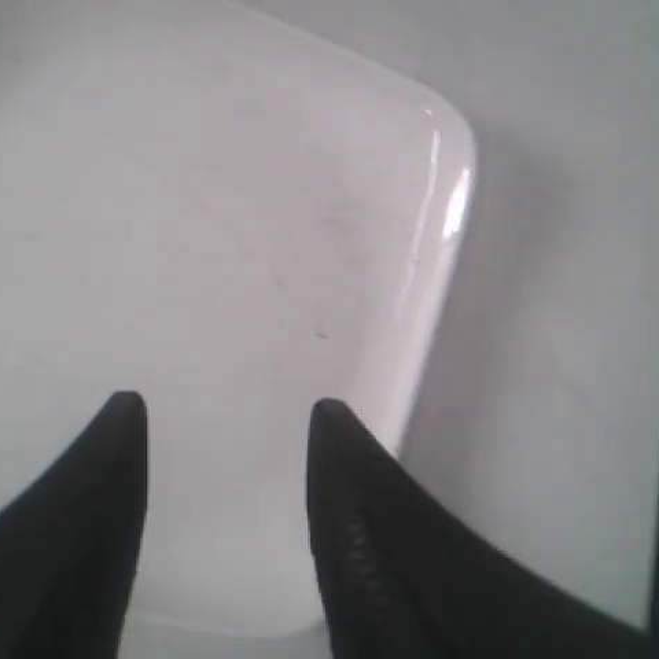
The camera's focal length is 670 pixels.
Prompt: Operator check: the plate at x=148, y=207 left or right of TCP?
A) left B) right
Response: A

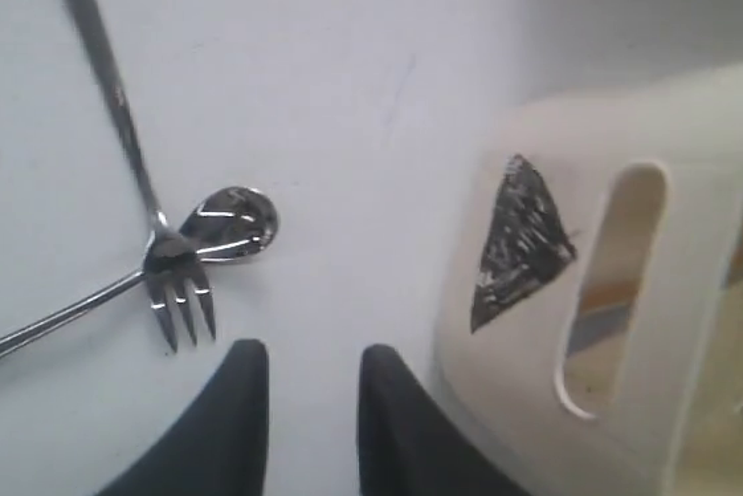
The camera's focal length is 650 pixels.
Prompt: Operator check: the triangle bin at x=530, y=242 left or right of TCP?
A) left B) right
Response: B

